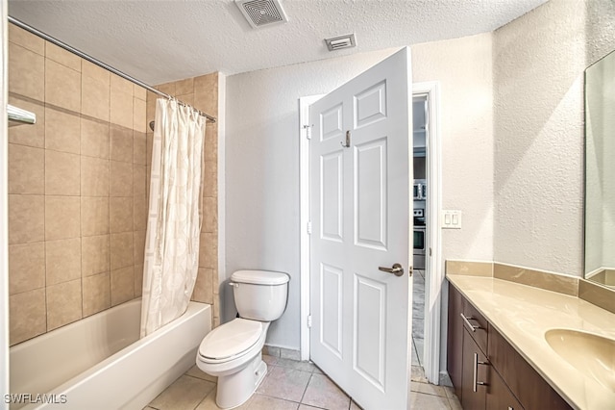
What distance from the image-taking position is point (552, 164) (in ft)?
4.16

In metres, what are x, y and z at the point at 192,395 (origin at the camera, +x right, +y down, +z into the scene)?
(-0.74, 1.23, 1.54)

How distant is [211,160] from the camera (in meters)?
1.96

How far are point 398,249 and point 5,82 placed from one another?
52.6 inches

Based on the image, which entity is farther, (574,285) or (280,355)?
(280,355)

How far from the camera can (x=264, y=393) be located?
154cm

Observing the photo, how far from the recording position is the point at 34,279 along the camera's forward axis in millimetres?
1445

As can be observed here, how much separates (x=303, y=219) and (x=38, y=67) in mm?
1910

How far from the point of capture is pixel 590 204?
114 centimetres

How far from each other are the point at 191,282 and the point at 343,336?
1.17 m

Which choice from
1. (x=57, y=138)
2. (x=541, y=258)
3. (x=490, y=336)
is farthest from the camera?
(x=57, y=138)

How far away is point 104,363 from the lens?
1.22 m

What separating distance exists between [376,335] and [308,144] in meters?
1.33

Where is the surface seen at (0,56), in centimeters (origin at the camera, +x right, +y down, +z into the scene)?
(-51, -25, 40)

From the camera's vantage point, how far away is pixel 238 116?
78.5 inches

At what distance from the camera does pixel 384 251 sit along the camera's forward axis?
50.4 inches

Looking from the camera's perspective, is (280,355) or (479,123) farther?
(280,355)

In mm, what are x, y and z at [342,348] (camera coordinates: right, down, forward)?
(230, 940, 1558)

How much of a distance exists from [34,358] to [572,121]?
323cm

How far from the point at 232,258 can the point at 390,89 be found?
5.55ft

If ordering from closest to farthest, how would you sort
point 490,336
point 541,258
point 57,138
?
point 490,336
point 541,258
point 57,138

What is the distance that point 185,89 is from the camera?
205 centimetres
